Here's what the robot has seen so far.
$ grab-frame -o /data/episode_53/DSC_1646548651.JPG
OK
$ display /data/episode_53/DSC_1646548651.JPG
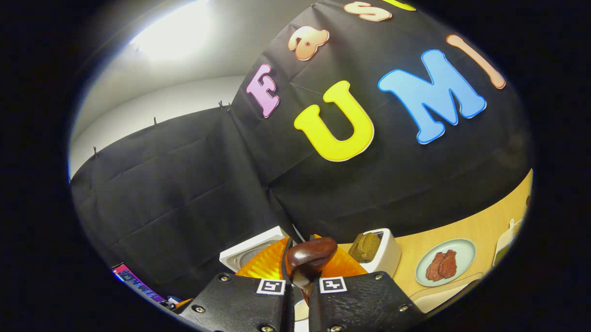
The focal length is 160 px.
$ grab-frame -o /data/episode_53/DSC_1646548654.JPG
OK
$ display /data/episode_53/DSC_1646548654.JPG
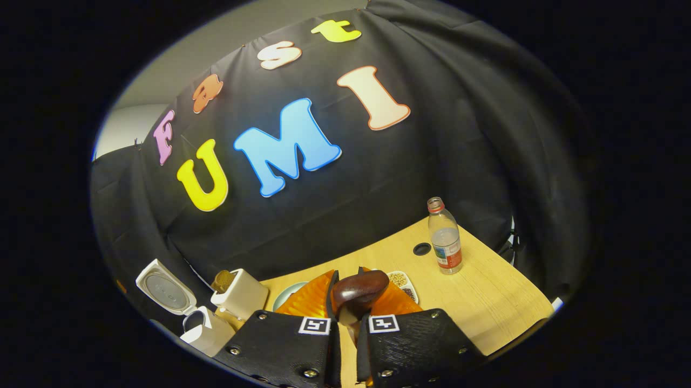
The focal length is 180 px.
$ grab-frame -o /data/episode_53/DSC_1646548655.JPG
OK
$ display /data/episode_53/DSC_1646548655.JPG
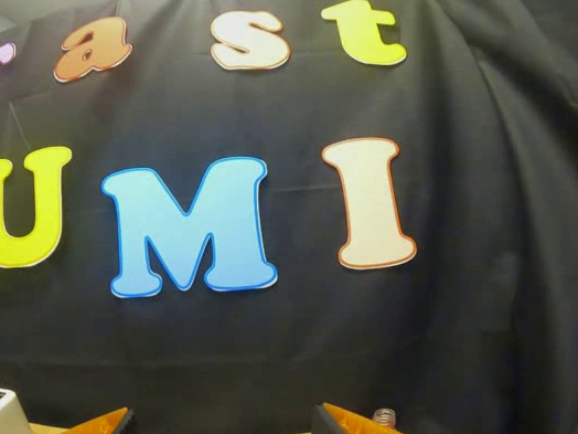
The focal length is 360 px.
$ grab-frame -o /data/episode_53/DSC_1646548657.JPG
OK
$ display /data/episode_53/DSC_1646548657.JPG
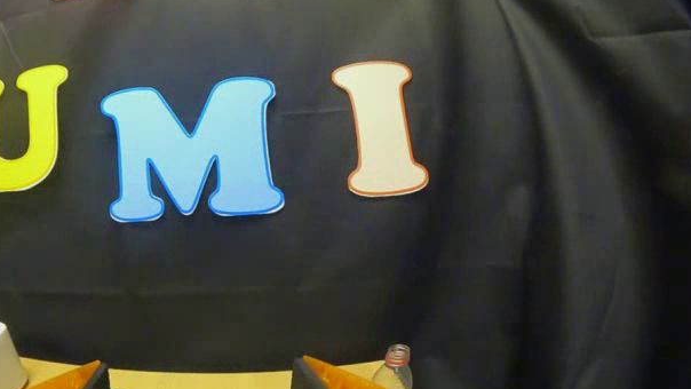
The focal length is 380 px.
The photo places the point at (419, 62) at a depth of 79.2 cm.
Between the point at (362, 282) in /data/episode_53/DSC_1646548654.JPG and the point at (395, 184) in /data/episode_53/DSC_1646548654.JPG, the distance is 56.4 cm.
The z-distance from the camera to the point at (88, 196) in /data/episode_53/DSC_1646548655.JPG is 69.0 cm.
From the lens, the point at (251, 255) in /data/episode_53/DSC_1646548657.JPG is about 69.0 cm away.
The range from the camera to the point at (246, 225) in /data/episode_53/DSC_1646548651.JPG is 86.1 cm.
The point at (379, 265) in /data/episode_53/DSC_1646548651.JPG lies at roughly 28.5 cm from the camera.
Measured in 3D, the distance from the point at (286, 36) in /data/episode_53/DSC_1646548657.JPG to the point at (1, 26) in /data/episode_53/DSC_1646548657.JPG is 69.6 cm.
